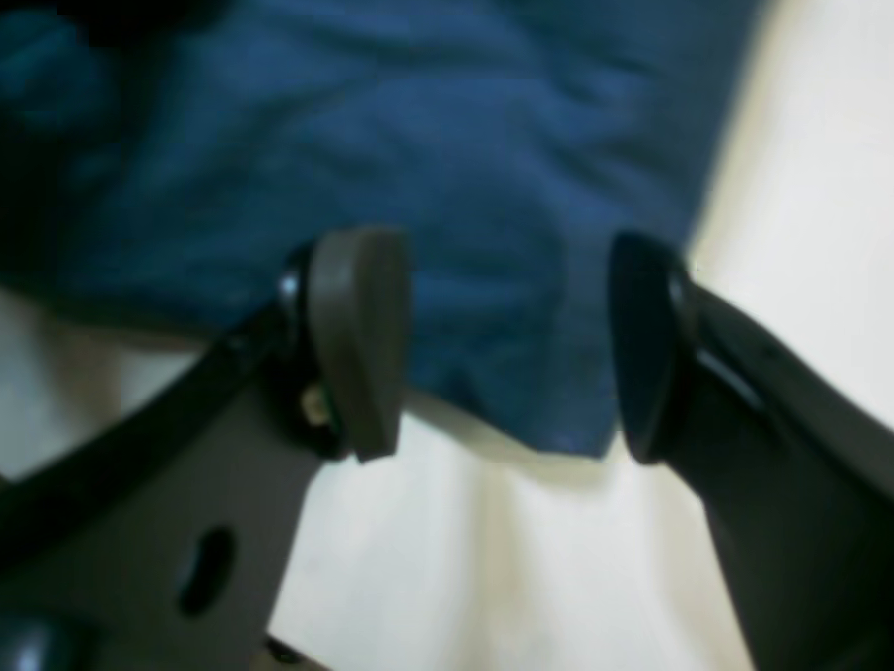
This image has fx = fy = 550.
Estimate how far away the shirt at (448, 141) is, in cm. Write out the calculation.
Physical span: about 24.2 cm
Endpoints: (5, 15), (696, 212)
Span in pixels = sqrt((696 - 5)^2 + (212 - 15)^2) = 719 px
Distance = focal length * physical span / span in pixels = 550 * 24.2 / 719 = 18.5 cm
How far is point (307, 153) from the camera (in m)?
0.18
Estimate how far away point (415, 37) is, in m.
0.18
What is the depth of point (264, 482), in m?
0.08
